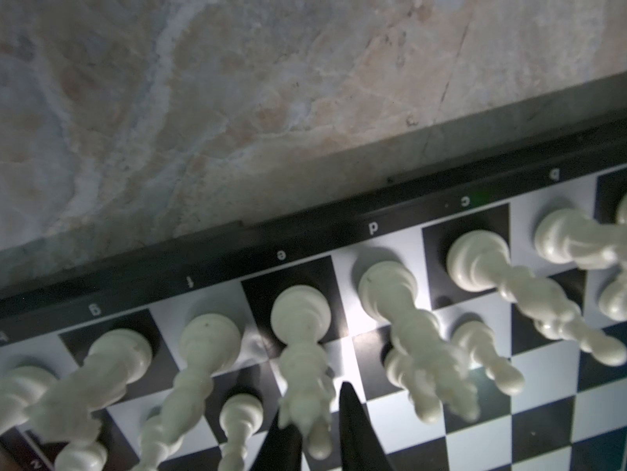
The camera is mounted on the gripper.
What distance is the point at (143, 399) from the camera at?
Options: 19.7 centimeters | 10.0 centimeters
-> 10.0 centimeters
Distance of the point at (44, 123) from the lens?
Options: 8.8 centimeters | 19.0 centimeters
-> 8.8 centimeters
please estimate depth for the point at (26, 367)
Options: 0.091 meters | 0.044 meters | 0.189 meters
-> 0.091 meters
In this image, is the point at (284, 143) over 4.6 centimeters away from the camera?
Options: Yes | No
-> Yes
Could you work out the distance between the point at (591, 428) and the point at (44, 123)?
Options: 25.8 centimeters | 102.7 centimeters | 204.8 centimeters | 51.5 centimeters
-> 25.8 centimeters
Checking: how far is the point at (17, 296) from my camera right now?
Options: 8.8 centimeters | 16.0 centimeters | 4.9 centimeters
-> 8.8 centimeters
